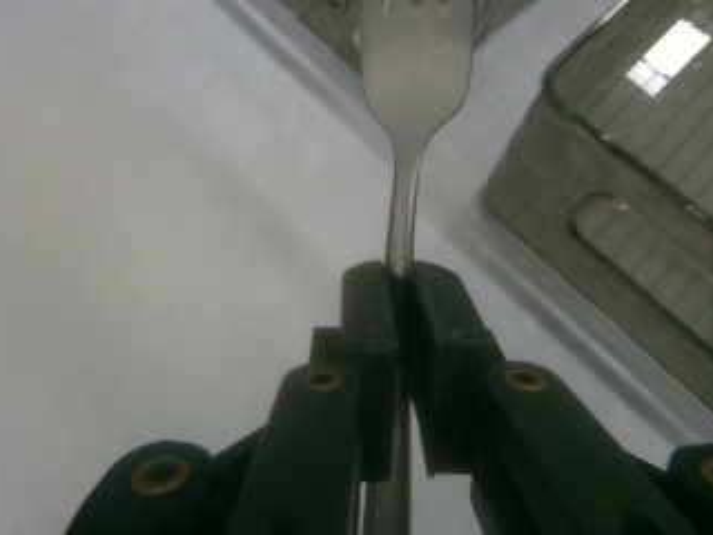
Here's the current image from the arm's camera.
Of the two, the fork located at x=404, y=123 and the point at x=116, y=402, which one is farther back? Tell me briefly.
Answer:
That's the point at x=116, y=402.
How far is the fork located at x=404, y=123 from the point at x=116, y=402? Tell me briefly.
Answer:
Approximately 0.152 m.
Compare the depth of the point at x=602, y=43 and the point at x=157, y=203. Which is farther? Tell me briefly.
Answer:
That would be the point at x=157, y=203.
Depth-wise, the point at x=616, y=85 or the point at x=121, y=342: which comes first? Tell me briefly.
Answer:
The point at x=121, y=342 is closer to the camera.
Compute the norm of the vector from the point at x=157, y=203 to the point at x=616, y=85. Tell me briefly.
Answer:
0.218 m
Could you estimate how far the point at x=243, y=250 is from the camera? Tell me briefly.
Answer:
Looks like 0.201 m.
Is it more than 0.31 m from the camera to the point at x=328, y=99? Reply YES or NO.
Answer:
NO
